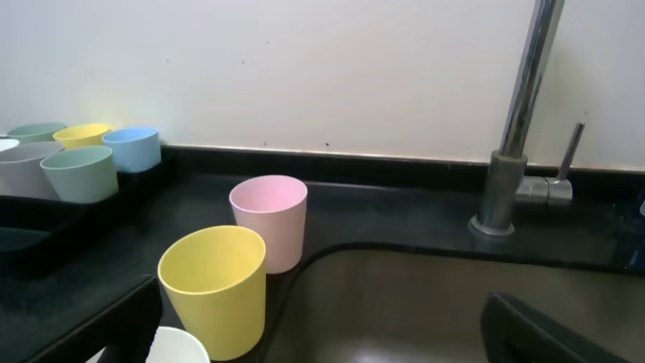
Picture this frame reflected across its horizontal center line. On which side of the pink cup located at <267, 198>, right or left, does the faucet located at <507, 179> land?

Right.

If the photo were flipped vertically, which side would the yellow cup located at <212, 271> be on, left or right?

Left.

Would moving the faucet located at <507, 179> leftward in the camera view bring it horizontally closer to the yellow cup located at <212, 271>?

Yes.

